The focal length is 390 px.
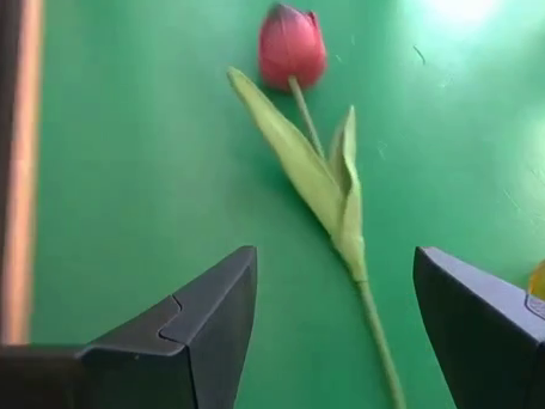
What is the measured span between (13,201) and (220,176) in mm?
87

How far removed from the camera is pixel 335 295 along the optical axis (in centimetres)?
17.3

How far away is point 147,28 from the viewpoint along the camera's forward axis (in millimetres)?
229

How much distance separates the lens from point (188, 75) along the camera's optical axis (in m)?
0.217

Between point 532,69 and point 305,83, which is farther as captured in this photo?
point 532,69

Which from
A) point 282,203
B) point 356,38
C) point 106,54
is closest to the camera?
point 282,203

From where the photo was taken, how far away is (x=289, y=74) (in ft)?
0.664

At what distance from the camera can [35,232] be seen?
17.0cm

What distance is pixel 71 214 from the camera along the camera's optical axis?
176 mm

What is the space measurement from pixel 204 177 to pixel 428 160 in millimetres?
123

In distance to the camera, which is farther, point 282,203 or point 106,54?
point 106,54

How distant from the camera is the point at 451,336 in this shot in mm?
82

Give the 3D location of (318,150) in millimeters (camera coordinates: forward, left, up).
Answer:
(203, -25, 29)

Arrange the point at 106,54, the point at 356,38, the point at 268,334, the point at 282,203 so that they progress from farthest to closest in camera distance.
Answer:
1. the point at 356,38
2. the point at 106,54
3. the point at 282,203
4. the point at 268,334

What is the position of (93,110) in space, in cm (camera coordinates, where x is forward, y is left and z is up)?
(20.0, 8.8, 4.7)

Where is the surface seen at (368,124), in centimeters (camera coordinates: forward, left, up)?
(21.9, -5.6, 4.6)

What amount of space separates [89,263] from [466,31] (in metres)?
0.285

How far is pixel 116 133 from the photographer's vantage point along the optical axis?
19.6cm

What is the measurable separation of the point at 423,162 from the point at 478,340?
156mm

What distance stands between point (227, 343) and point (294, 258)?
0.335ft

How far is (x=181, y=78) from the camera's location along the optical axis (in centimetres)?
21.6

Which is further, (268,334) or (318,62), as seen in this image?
(318,62)

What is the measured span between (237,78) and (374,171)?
0.280 ft
